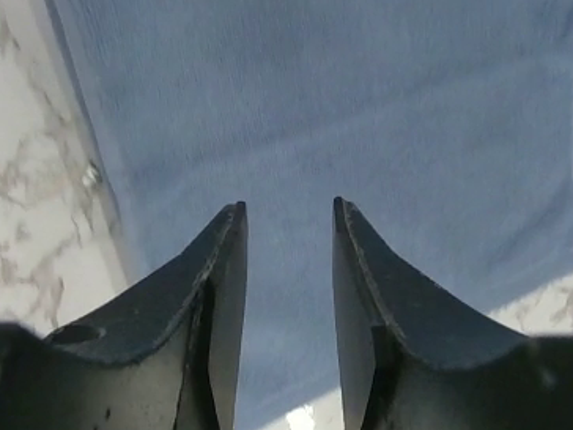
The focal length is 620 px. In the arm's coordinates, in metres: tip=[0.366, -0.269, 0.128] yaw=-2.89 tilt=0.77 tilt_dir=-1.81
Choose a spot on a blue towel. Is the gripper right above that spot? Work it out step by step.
Blue towel: at (373, 40)
Spot straight below the gripper: (174, 131)
Error right in the image ≈ 0.091 m
Error up in the image ≈ 0.034 m
Image right, in the arm's axes = (cos(yaw), sin(yaw)) = (cos(-2.89), sin(-2.89)) = (-0.969, -0.249)
Image up, in the arm's axes = (-sin(yaw), cos(yaw)) = (0.249, -0.969)
Move = error right × image right + error up × image up = 0.091 × (-0.969, -0.249) + 0.034 × (0.249, -0.969) = (-0.080, -0.056) m
Target = tip + move = (0.366, -0.269) + (-0.080, -0.056) = (0.286, -0.325) m
Distance to move = √((-0.080)² + (-0.056)²) = 0.098 m
Lined up (within 0.02 m)? 0.098 ≥ 0.02, so no
